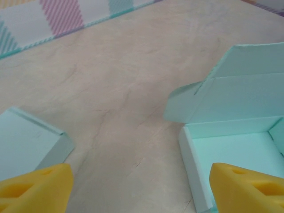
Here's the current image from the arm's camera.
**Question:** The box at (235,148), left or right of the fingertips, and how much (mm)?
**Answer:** Roughly 143 millimeters right.

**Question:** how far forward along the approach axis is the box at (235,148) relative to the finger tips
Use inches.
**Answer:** Close to 5.4 inches.

